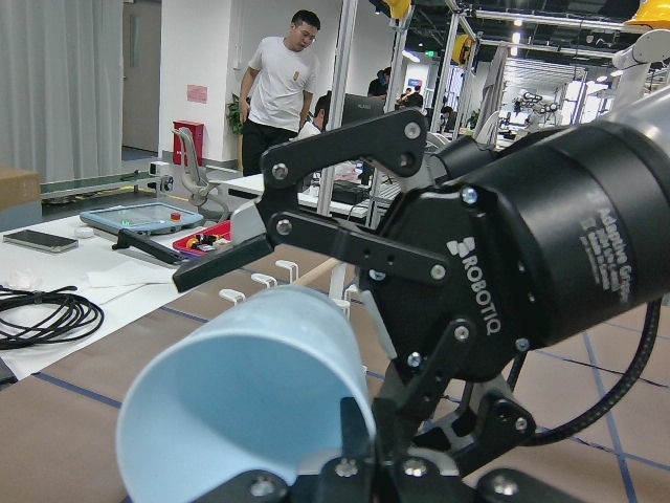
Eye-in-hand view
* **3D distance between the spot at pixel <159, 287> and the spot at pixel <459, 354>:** 99.2 cm
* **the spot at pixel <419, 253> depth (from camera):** 17.3 cm
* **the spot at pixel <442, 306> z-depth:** 18.5 cm
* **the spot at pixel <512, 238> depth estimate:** 16.8 cm
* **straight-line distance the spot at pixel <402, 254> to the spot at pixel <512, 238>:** 3.8 cm
